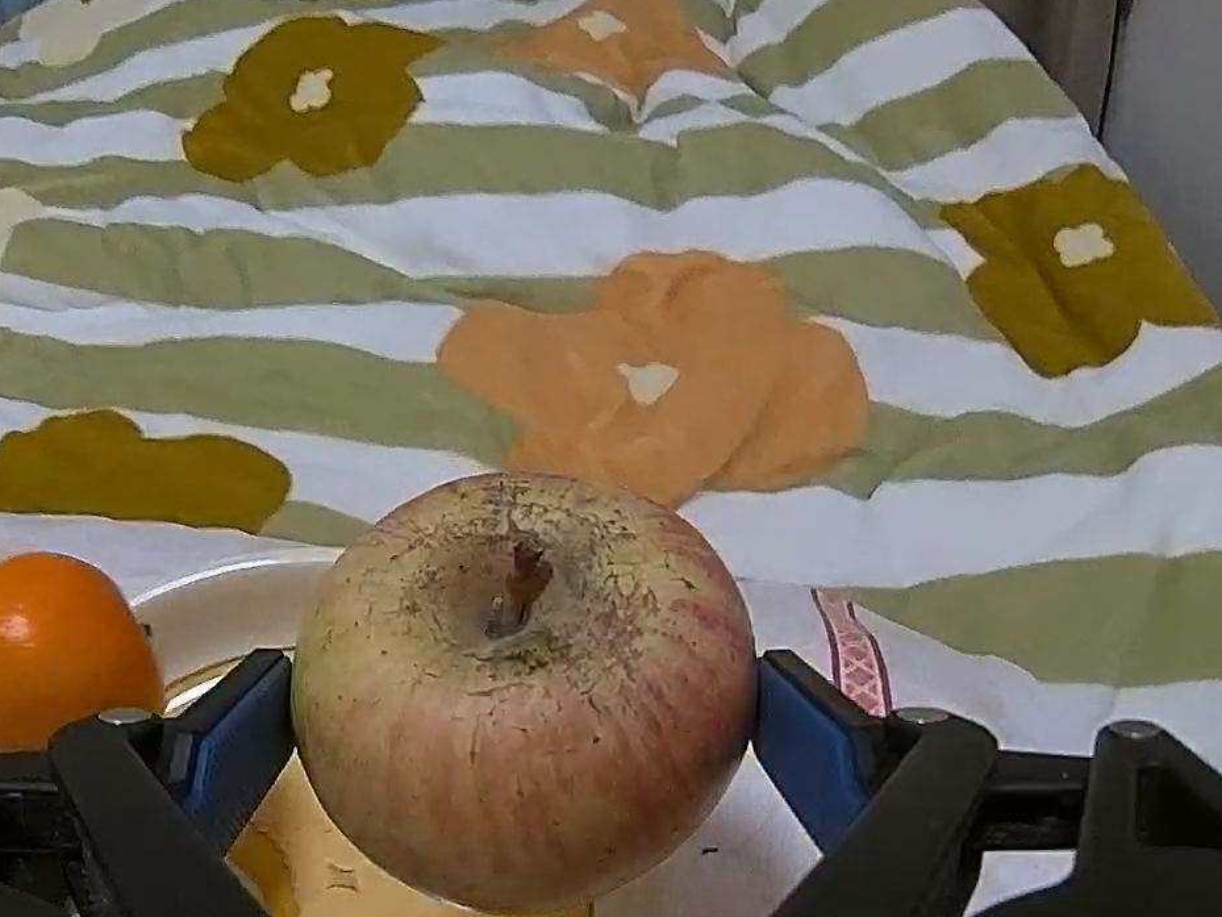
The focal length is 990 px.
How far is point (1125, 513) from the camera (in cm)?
48.0
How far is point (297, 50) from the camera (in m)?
0.917
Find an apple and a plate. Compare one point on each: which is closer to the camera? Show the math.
Apple: pixel (526, 666), depth ≈ 11.9 cm
Plate: pixel (307, 874), depth ≈ 24.6 cm
Compare the depths: 11.9 < 24.6
Answer: apple
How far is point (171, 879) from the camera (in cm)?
6.5
